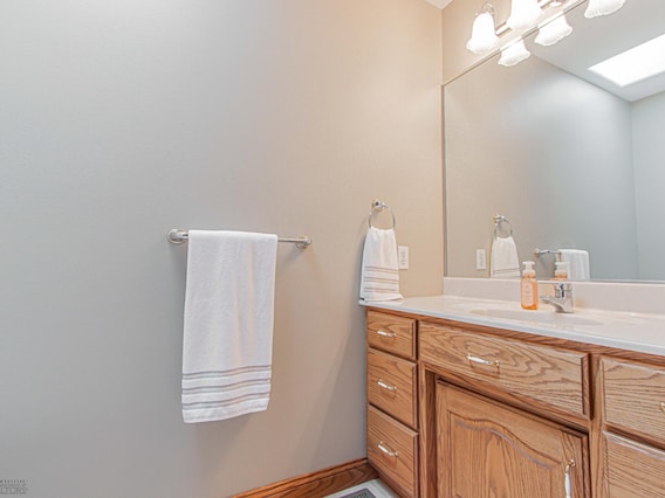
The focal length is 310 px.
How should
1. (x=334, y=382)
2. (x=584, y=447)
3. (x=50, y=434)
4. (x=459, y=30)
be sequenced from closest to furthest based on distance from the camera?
1. (x=584, y=447)
2. (x=50, y=434)
3. (x=334, y=382)
4. (x=459, y=30)

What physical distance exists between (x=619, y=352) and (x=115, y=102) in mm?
1533

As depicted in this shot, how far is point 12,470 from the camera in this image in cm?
89

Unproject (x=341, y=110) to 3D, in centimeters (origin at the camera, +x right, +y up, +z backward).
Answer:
(4, 64, -144)

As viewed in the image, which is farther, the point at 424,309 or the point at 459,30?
the point at 459,30

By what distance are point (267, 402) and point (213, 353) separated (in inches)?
10.8

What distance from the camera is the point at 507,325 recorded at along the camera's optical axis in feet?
2.71

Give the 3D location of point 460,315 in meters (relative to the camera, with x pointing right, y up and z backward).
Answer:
(0.41, -0.21, -0.99)

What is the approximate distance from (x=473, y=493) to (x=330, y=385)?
61 centimetres

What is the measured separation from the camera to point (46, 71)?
96cm

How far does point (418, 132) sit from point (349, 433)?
1514 mm

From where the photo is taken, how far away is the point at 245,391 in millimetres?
1096

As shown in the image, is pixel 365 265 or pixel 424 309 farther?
pixel 365 265

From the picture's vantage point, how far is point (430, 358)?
107 centimetres

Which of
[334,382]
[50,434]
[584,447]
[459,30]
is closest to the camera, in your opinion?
[584,447]

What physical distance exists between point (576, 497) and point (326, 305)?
36.6 inches

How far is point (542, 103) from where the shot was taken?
1.37 meters

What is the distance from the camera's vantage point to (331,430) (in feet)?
4.39

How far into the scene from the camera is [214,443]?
113 centimetres

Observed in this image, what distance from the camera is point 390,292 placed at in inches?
55.7

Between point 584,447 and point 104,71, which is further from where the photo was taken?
point 104,71

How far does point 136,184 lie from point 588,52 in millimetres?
1763

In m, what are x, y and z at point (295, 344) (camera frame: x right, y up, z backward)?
(-0.15, -0.39, -1.28)
